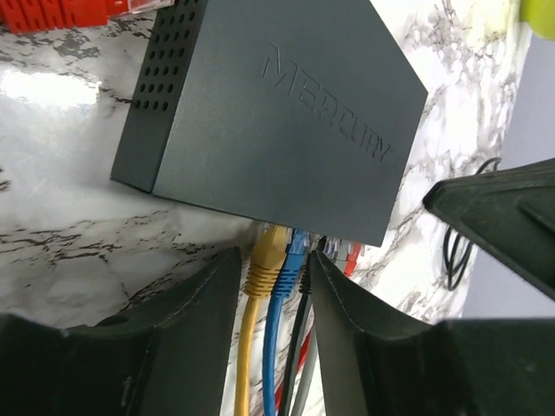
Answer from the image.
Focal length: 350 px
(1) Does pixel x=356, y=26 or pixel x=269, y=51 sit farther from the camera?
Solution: pixel x=356, y=26
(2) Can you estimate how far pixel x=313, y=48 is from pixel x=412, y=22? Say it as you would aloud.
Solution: fifteen centimetres
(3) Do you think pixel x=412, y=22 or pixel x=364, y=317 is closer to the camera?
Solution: pixel x=364, y=317
